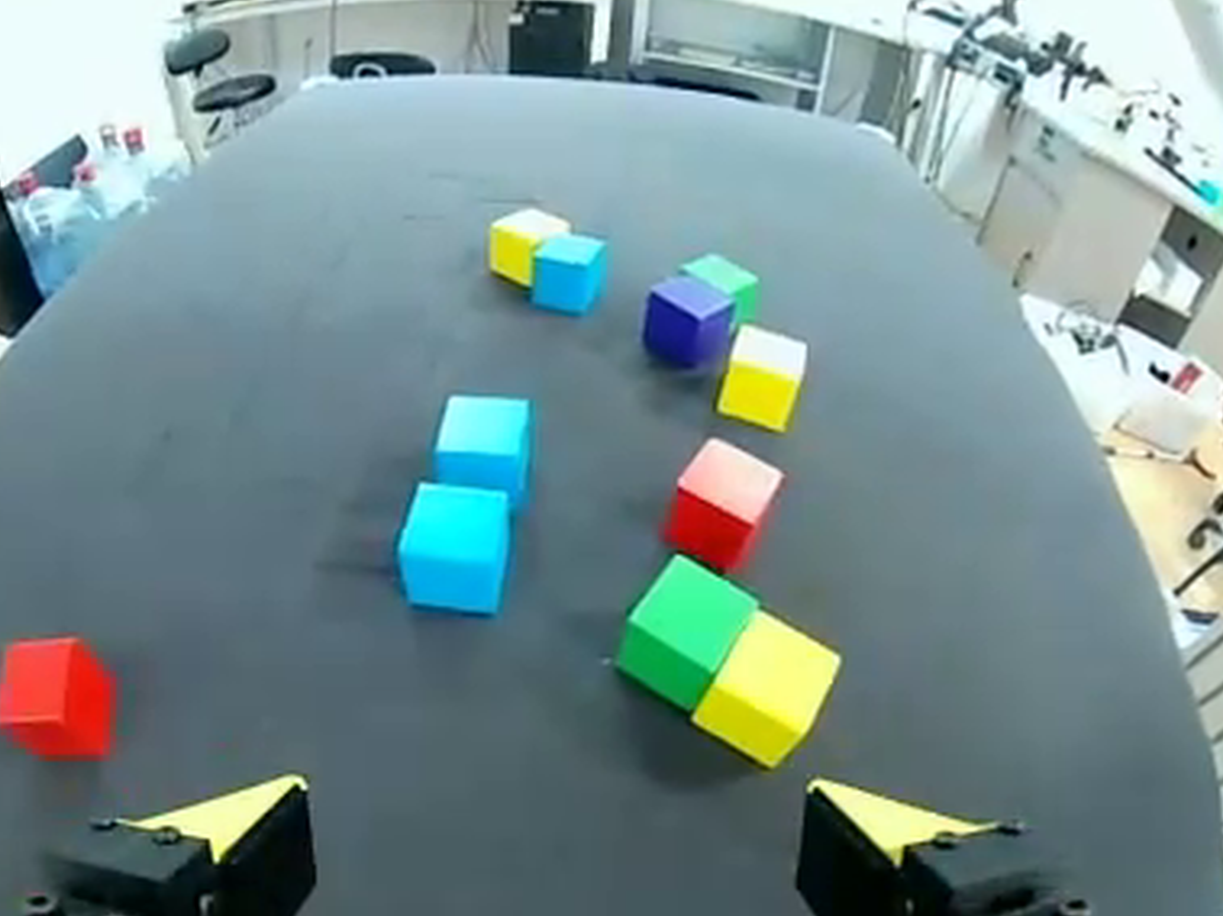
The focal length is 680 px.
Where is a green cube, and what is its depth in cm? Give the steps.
Location: (692, 617)
Edges: (648, 685), (716, 575)
Size in pixels = sqrt((716 - 648)^2 + (685 - 575)^2) = 129 px
True size ≈ 4.0 cm
Distance = focal length * true size / size in pixels = 680 * 4.0 / 129 = 21.1 cm
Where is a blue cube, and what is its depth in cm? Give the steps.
Location: (453, 537)
Edges: (446, 607), (460, 488)
Size in pixels = sqrt((460 - 446)^2 + (607 - 488)^2) = 120 px
True size ≈ 3.9 cm
Distance = focal length * true size / size in pixels = 680 * 3.9 / 120 = 22.1 cm
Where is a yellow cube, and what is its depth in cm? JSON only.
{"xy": [763, 704], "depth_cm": 18.0}
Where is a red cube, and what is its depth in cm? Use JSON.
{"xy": [53, 704], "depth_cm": 16.4}
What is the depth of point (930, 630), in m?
0.230
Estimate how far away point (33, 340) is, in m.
0.327
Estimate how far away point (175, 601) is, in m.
0.223
